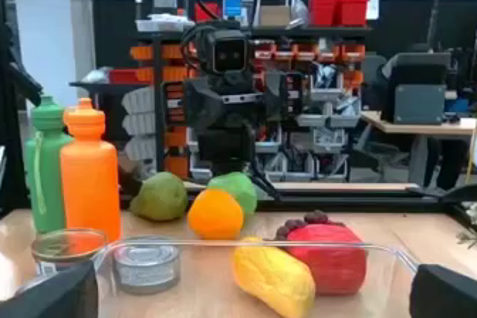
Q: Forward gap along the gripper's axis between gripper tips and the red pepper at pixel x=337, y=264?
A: Approximately 12.9 inches.
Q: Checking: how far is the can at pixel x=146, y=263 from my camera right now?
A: Approximately 19.6 inches.
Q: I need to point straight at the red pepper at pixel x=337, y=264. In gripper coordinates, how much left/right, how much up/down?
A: Right by 4.8 inches / down by 6.7 inches.
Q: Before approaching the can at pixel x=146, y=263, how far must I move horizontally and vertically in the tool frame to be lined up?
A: Left by 3.0 inches / down by 7.0 inches.
